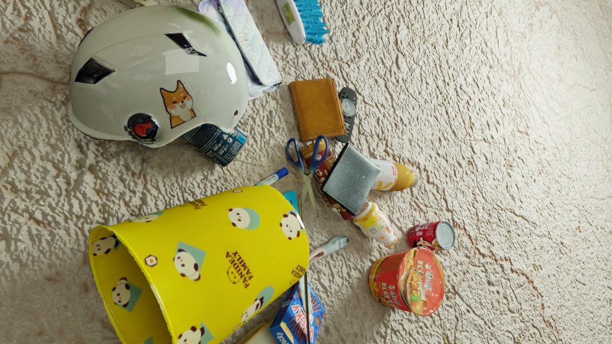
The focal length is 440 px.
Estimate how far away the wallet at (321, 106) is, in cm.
93.9
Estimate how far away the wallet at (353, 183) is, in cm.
88.9
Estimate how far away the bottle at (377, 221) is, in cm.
95.2
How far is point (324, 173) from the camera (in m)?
0.885
